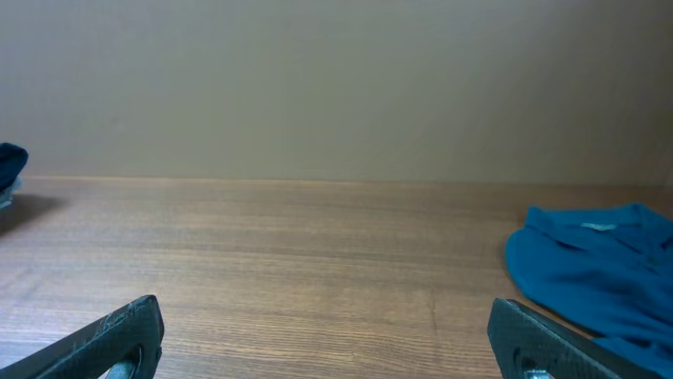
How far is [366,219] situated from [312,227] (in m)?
0.081

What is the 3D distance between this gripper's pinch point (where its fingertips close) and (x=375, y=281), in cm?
29.9

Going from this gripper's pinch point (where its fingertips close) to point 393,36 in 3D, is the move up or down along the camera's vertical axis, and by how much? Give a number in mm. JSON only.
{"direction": "up", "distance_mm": 262}

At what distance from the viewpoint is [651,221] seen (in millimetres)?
459

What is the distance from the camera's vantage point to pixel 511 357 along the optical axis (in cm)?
8.5

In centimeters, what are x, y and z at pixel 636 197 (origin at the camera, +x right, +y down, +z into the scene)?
(49.2, 1.5, 54.7)

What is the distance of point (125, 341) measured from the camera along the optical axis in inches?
3.04

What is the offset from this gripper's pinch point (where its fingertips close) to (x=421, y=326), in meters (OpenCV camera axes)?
(0.084, 0.097, 0.229)

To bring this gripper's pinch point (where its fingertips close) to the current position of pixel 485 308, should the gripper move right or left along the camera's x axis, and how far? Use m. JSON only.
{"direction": "right", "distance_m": 0.153}

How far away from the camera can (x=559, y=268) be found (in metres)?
0.384

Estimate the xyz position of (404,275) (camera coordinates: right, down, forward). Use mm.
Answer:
(81, 99, 390)

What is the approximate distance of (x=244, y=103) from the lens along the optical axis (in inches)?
22.82

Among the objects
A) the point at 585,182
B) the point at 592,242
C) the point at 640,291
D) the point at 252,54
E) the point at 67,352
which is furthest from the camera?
the point at 585,182

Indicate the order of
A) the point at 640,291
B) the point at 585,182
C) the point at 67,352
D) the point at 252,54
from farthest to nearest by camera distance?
the point at 585,182, the point at 252,54, the point at 640,291, the point at 67,352

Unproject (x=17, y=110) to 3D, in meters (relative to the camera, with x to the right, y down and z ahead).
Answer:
(-0.587, -0.146, 0.628)

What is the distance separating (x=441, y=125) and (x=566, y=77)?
194 millimetres

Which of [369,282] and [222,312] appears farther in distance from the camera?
[369,282]

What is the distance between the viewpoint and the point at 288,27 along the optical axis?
0.516 m

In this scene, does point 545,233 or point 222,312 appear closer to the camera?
point 222,312

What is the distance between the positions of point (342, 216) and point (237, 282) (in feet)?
0.624

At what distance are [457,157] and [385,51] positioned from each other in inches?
8.60

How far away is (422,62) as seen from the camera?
522 mm

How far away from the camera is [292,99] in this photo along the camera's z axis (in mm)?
569

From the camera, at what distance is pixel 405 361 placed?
29.0 centimetres

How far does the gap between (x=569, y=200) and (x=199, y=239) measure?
569mm

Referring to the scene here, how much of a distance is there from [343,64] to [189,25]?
0.808 feet

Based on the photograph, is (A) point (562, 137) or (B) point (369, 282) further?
(A) point (562, 137)
